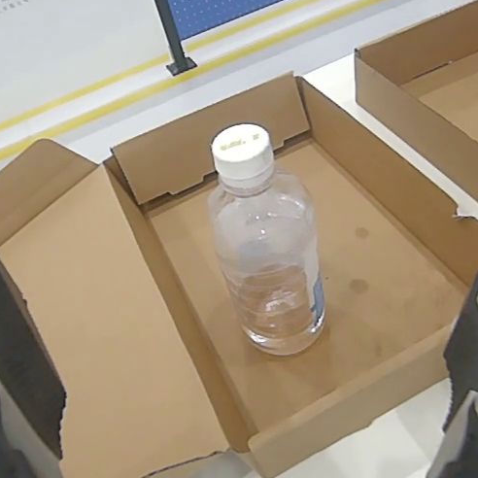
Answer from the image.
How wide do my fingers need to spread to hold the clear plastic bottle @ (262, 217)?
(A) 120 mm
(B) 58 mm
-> B
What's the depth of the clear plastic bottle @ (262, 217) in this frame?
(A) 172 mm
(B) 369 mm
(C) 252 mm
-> C
